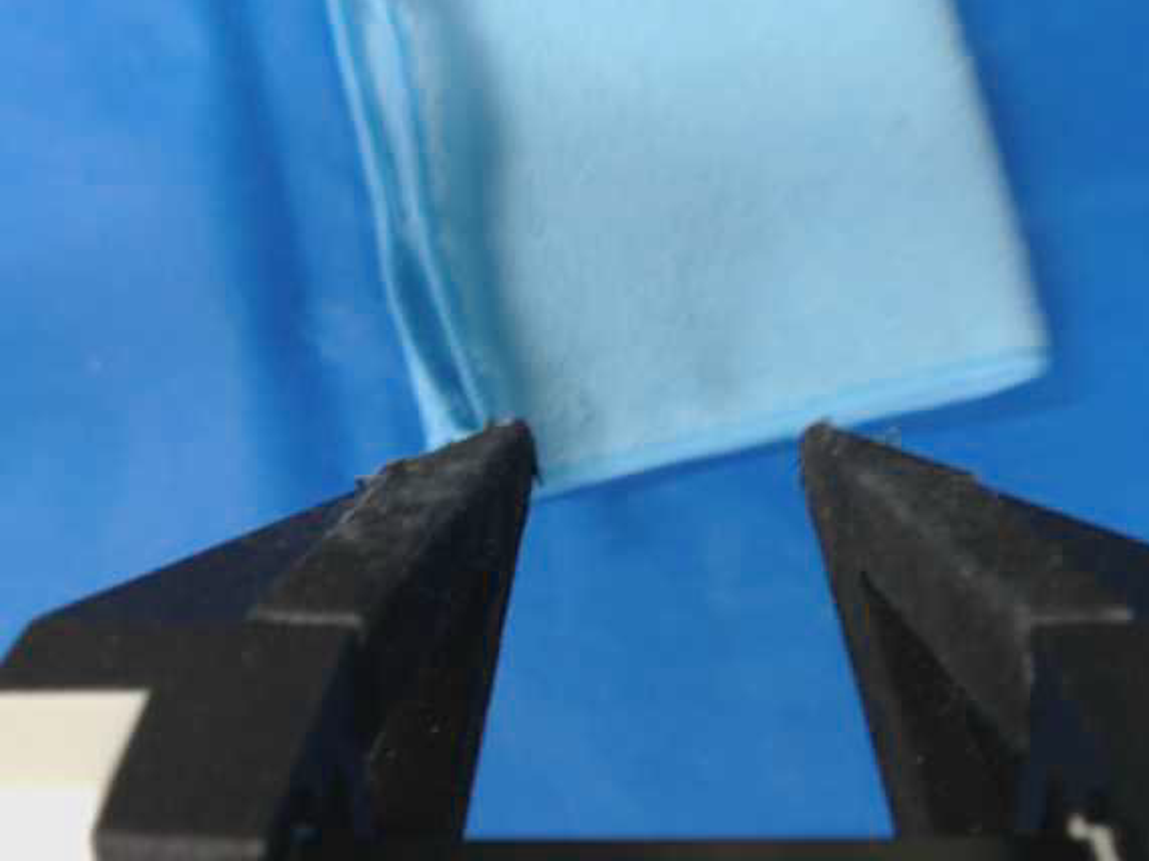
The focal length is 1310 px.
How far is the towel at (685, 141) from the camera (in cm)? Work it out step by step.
Physical size ≈ 14.9 cm
Edges: (375, 211), (972, 77)
Apparent size = √((972 - 375)² + (211 - 77)²) = 612 px
Distance = focal length · physical size / apparent size = 1310 · 14.9 / 612 = 31.9 cm
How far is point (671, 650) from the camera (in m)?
0.30
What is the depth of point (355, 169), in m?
0.33
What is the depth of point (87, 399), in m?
0.32
